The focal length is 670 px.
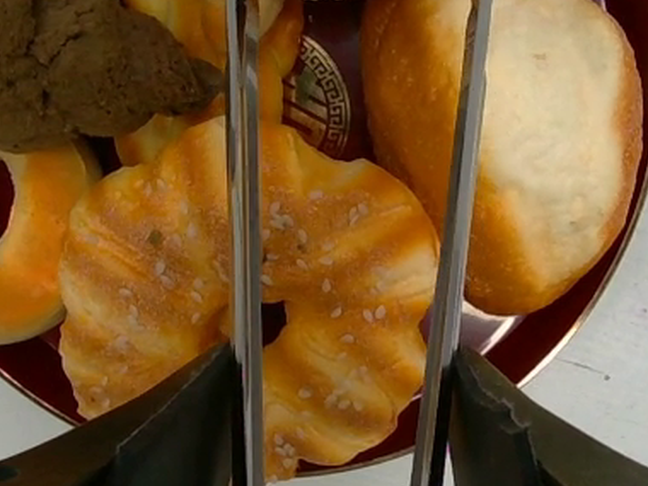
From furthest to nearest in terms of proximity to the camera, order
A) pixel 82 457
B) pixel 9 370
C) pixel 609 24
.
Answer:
1. pixel 9 370
2. pixel 609 24
3. pixel 82 457

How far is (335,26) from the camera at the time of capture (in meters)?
0.264

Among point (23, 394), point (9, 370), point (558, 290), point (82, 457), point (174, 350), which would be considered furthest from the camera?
point (23, 394)

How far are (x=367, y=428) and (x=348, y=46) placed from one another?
146mm

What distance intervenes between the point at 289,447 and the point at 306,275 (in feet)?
0.223

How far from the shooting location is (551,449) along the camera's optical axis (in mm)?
85

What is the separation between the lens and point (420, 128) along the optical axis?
21.8 cm

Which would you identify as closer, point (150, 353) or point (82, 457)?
point (82, 457)

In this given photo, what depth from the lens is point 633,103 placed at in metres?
0.218

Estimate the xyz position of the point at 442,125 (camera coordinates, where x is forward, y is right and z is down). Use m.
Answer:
(0.212, 0.038, -0.037)

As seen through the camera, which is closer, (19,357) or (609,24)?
(609,24)

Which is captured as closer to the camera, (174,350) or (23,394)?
(174,350)

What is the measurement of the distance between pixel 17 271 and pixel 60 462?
185 millimetres

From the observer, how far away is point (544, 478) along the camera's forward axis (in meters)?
0.073

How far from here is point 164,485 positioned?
95 millimetres

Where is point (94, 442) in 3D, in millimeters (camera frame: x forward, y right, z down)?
(90, -31, 27)

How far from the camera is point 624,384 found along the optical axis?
293mm

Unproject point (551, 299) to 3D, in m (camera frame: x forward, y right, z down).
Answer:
(0.255, 0.089, 0.022)

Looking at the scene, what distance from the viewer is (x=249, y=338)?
138 mm

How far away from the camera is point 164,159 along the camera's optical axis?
217 mm

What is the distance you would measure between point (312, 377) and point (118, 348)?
0.216 ft

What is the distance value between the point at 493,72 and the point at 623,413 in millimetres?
182

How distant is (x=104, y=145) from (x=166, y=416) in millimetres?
200
